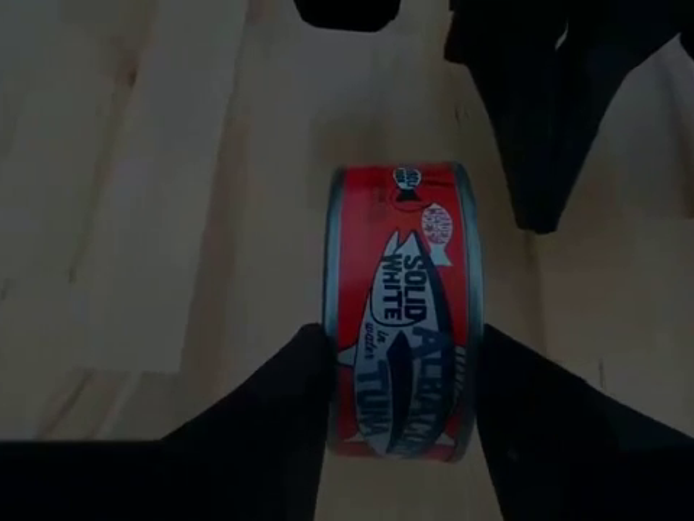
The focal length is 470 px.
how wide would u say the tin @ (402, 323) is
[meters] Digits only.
0.033

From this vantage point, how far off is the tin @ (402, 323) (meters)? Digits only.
0.096

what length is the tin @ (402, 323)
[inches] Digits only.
2.6

